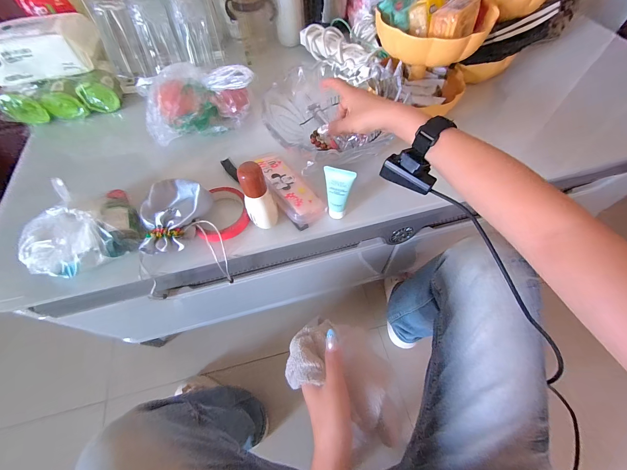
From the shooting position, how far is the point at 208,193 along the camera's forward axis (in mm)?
429

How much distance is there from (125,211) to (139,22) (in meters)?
0.37

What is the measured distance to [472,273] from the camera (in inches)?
14.83

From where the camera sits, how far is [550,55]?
0.79 m

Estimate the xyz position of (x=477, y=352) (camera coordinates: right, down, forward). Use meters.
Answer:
(0.219, 0.157, 0.354)

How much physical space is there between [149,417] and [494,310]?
1.484ft

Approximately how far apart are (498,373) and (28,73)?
3.129 ft

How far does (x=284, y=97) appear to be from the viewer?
1.562ft

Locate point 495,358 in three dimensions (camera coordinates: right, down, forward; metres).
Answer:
(0.236, 0.160, 0.344)

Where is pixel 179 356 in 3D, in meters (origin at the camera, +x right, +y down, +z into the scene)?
(-0.468, 0.426, 0.926)

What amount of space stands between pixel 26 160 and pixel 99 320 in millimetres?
364

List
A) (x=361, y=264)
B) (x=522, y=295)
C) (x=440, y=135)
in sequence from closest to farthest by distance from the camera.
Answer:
(x=440, y=135) < (x=522, y=295) < (x=361, y=264)

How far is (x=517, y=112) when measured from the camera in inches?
36.90

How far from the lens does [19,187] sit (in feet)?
1.68

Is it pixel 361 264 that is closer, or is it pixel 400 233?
pixel 400 233

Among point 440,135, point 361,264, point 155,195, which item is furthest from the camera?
point 361,264

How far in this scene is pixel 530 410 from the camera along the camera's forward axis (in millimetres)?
330

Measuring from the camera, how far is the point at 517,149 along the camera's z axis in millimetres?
1027

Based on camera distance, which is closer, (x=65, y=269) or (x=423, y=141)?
(x=423, y=141)

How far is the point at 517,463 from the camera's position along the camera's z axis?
1.070ft

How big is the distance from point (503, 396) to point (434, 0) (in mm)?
571

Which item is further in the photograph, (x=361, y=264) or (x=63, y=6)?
(x=361, y=264)

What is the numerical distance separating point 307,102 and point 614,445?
86.1 centimetres
